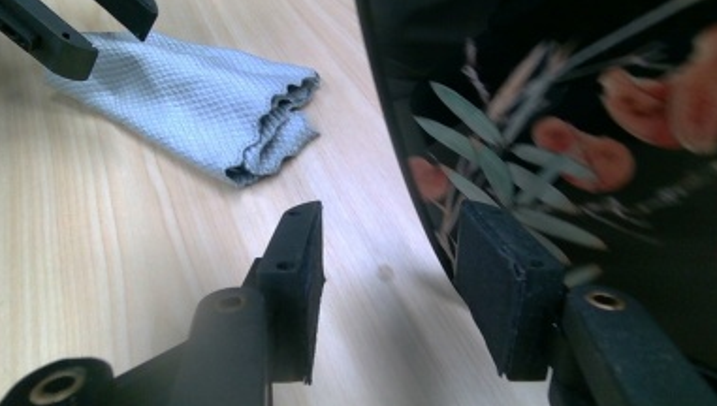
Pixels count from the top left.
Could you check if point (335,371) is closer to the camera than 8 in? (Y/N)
Y
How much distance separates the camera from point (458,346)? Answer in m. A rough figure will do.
0.13 m
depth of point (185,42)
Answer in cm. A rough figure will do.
24 cm
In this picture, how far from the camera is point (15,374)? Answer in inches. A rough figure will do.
5 in
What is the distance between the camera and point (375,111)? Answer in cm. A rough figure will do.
20 cm
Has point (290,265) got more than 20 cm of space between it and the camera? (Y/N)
N
